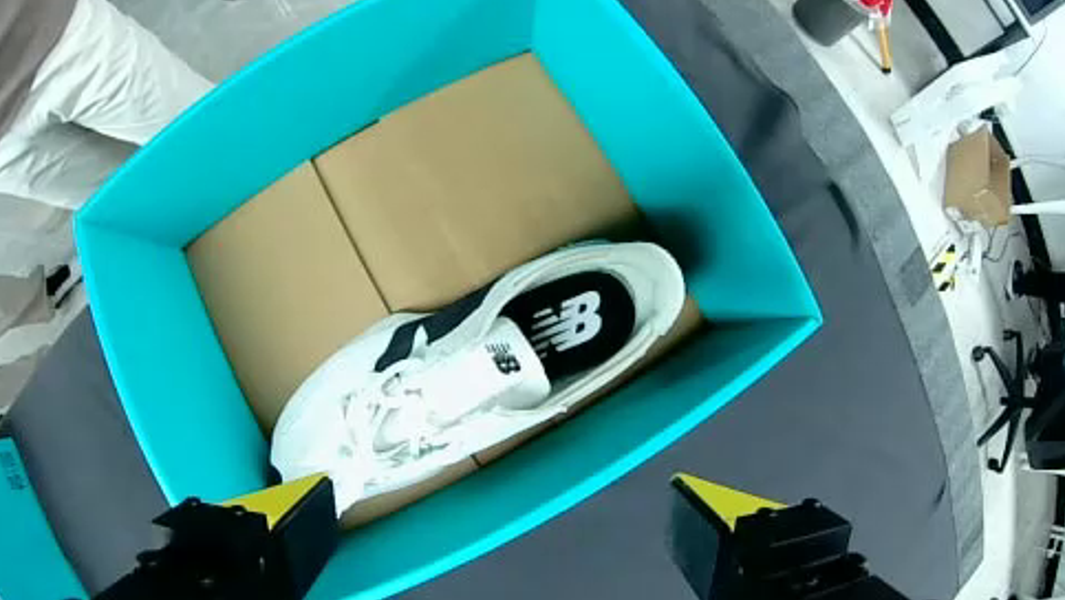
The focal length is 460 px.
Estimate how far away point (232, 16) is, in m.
1.189
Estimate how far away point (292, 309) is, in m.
0.338
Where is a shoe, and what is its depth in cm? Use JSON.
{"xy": [428, 389], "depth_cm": 25.5}
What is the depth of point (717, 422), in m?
0.350
